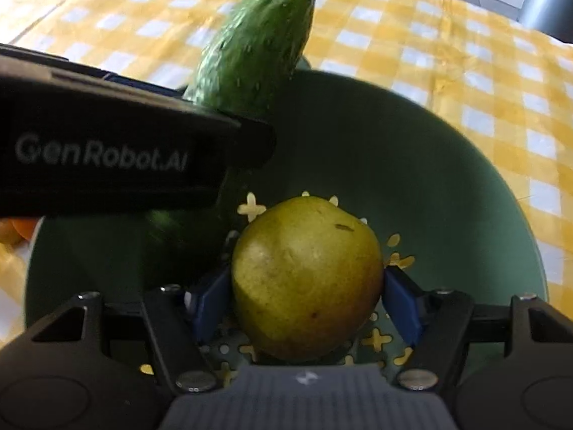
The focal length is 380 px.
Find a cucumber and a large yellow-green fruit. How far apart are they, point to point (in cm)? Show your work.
Cucumber: at (251, 60), depth ≈ 13.1 cm
Large yellow-green fruit: at (307, 264), depth ≈ 11.3 cm
Difference across the image ≈ 7.2 cm
Depth difference = 13.1 - 11.3 = 1.8 cm
Straight-line distance = √(difference across the image² + depth difference²) = √(7.2² + 1.8²) = 7.4 cm
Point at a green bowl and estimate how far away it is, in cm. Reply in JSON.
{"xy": [396, 166], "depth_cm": 18.5}
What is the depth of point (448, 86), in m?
0.309
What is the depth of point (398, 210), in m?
0.194
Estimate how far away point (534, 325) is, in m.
0.073
